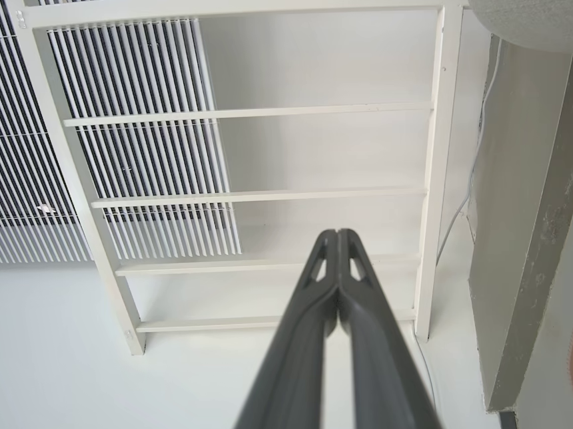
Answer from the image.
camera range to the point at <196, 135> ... 80 cm
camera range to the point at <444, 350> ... 89 cm
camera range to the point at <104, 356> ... 105 cm
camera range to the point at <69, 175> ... 81 cm
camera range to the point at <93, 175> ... 86 cm
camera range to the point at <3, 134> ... 97 cm
